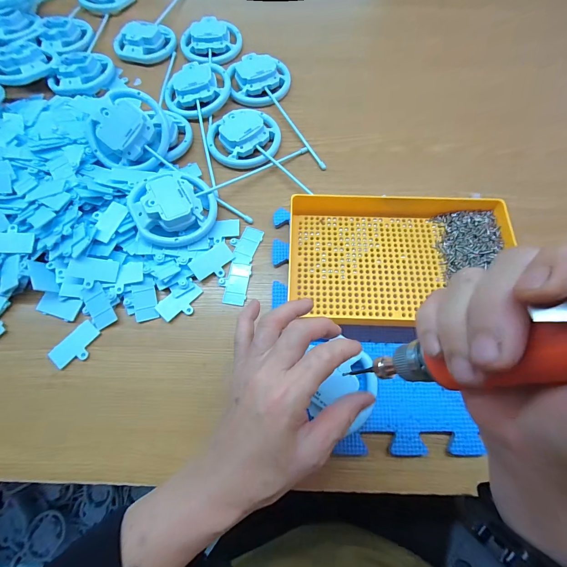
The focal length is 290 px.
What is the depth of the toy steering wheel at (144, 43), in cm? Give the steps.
Edge pixels: (113, 43), (177, 43)
Actual size ≈ 10.9 cm
Apparent size = 177 − 113 = 64 px
Depth = focal length × actual size ÷ apparent size = 290 × 10.9 ÷ 64 = 49.4 cm
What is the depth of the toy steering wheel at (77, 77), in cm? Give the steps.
Edge pixels: (48, 77), (116, 76)
Actual size ≈ 11.0 cm
Apparent size = √((116 − 48)² + (77 − 76)²) = 68 px
Depth = focal length × actual size ÷ apparent size = 290 × 11.0 ÷ 68 = 46.9 cm
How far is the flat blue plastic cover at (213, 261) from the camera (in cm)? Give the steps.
Edge pixels: (193, 274), (232, 252)
Actual size ≈ 5.4 cm
Apparent size = √((232 − 193)² + (274 − 252)²) = 45 px
Depth = focal length × actual size ÷ apparent size = 290 × 5.4 ÷ 45 = 34.8 cm
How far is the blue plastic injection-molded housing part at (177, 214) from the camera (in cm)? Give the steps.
Edge pixels: (127, 205), (217, 205)
Actual size ≈ 11.1 cm
Apparent size = 217 − 127 = 90 px
Depth = focal length × actual size ÷ apparent size = 290 × 11.1 ÷ 90 = 35.8 cm
